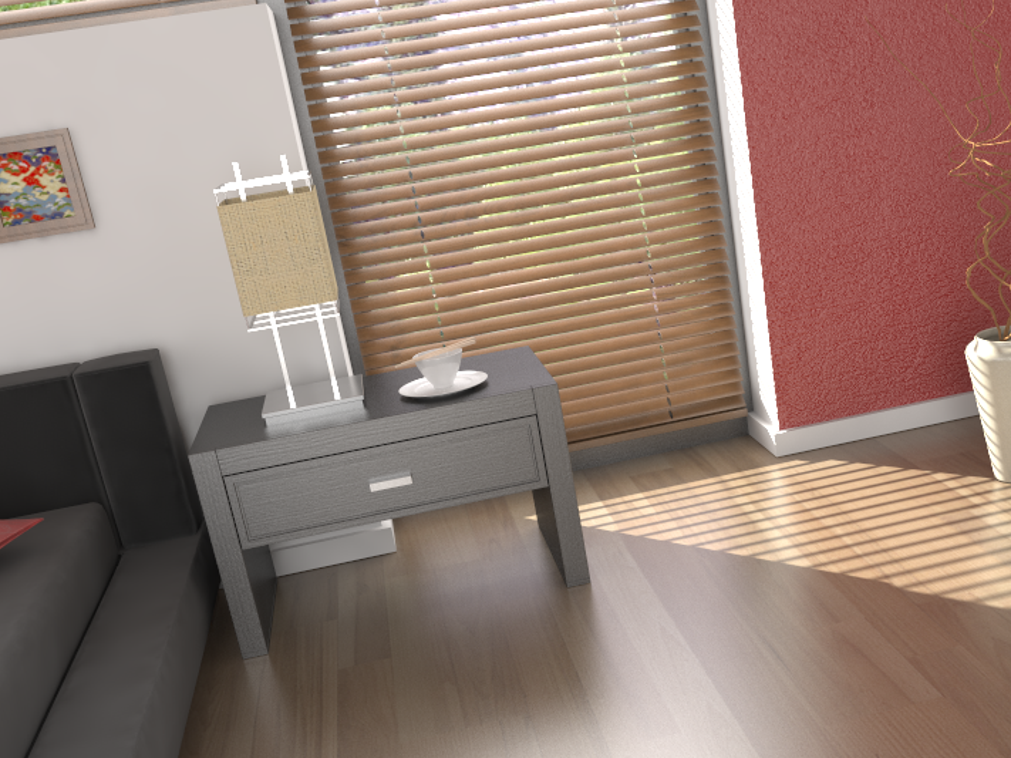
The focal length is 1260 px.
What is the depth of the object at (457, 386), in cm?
253.2
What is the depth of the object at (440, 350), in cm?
251.5
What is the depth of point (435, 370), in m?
2.487
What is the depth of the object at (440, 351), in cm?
249.3
